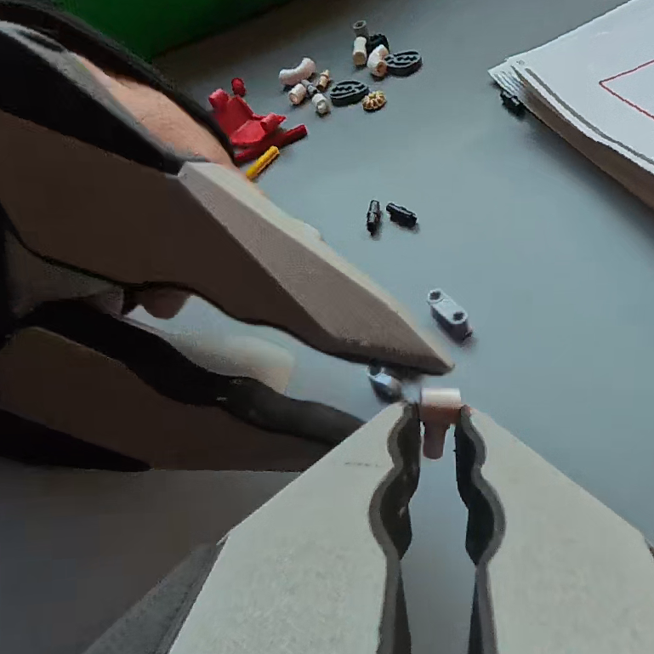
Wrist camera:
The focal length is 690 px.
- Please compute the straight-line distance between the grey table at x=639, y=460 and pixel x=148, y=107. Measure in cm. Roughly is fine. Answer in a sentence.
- The vector from the grey table at x=639, y=460 to pixel x=148, y=107 has a length of 16 cm.
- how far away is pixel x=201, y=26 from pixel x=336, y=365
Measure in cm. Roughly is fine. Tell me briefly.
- The Euclidean distance from pixel x=336, y=365 to pixel x=201, y=26 measures 34 cm.
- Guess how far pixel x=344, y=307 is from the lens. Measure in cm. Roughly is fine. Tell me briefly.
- Looking through the camera, pixel x=344, y=307 is about 14 cm away.
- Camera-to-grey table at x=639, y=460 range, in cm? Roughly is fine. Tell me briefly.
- The depth of the grey table at x=639, y=460 is 20 cm.
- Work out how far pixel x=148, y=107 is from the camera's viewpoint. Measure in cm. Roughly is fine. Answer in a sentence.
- From where the picture was taken, pixel x=148, y=107 is about 17 cm away.
